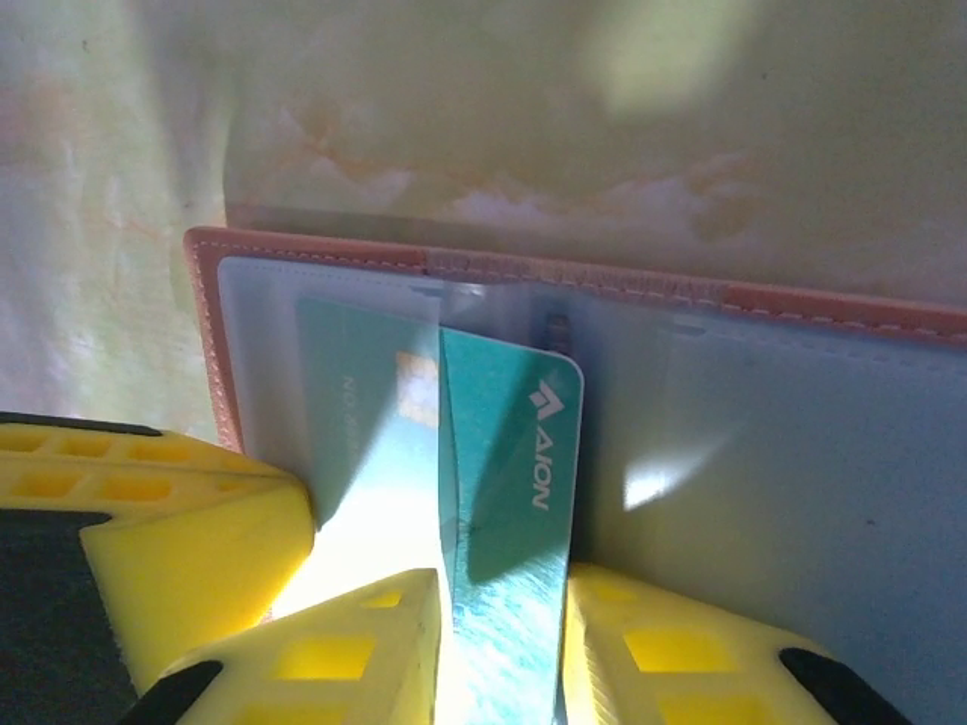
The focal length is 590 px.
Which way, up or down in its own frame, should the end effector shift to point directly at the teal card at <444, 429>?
up
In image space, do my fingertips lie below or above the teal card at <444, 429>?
below
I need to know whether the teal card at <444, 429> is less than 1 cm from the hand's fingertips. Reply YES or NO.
NO
